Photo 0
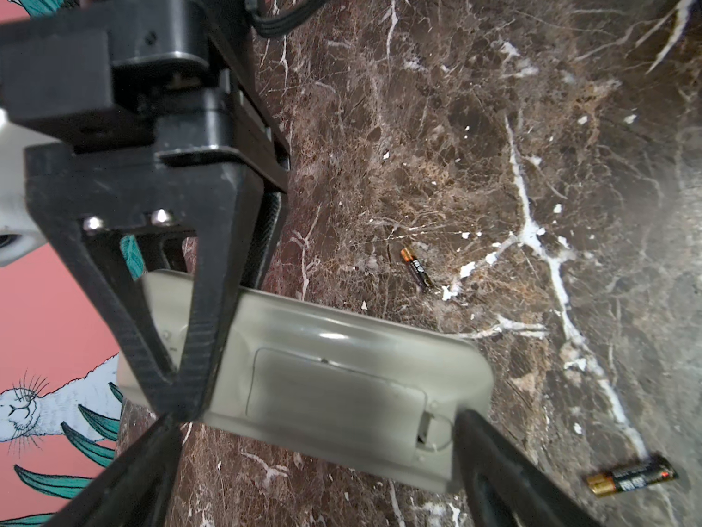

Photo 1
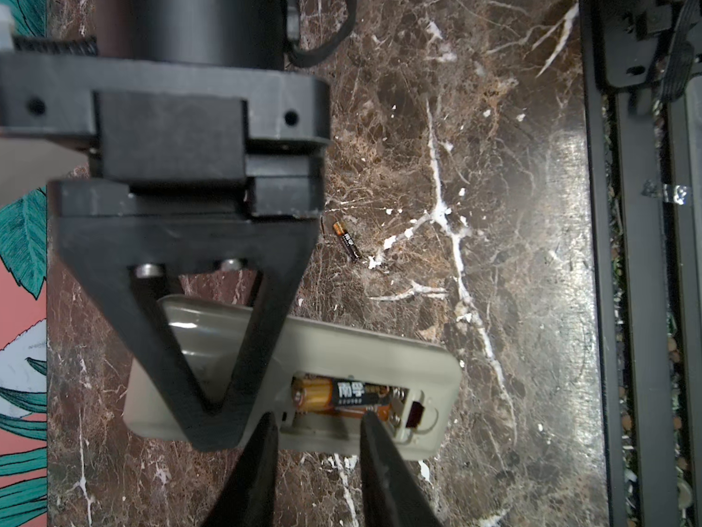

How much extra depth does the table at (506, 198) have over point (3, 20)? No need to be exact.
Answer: 0.21 m.
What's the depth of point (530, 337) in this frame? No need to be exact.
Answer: 0.28 m.
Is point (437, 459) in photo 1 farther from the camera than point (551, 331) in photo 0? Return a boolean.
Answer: True
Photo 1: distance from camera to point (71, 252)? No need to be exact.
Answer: 0.07 m.
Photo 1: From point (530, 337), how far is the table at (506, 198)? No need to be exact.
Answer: 0.11 m.
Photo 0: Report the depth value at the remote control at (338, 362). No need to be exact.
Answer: 0.10 m.
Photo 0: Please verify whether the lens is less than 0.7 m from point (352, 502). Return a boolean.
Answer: True
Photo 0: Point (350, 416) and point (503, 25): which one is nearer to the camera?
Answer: Point (350, 416).
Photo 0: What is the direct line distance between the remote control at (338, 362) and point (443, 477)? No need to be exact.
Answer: 0.05 m.
